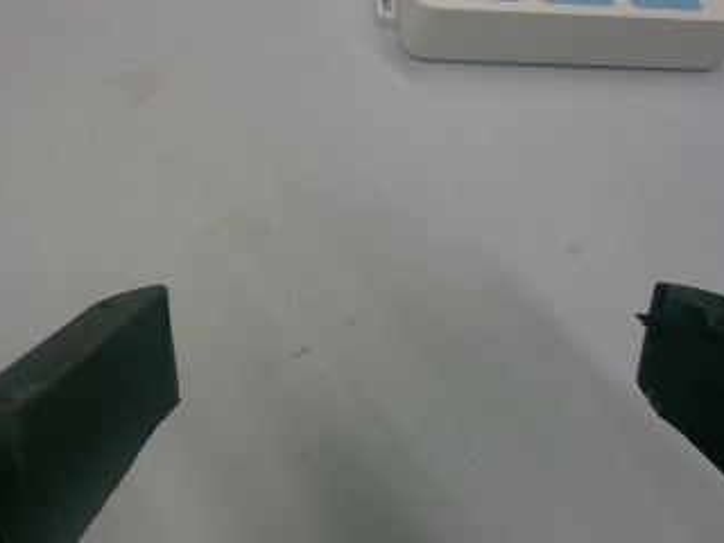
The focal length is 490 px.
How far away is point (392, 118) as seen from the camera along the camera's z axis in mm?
212

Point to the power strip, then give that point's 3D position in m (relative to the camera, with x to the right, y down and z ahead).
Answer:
[575,28], at (0.095, -0.108, 0.217)

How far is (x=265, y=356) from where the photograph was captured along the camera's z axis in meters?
0.160

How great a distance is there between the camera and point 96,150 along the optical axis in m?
0.190

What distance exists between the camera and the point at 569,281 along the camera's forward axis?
0.603ft

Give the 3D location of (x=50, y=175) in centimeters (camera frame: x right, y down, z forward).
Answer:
(-11.6, -3.6, 18.3)

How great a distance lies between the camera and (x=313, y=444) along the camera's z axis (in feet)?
0.489

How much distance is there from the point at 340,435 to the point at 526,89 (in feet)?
0.578

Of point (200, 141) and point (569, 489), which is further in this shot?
point (200, 141)

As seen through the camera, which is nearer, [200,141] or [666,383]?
[666,383]

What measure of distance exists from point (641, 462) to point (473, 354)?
0.062 meters

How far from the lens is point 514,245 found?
0.618ft

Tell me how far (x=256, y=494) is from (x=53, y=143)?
15.3 cm

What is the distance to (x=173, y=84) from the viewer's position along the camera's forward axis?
20.9cm

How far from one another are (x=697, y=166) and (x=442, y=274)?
135 mm

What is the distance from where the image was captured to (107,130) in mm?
195

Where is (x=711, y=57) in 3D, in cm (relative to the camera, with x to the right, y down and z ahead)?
(17.0, -10.4, 23.6)

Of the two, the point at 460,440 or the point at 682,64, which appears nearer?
the point at 460,440
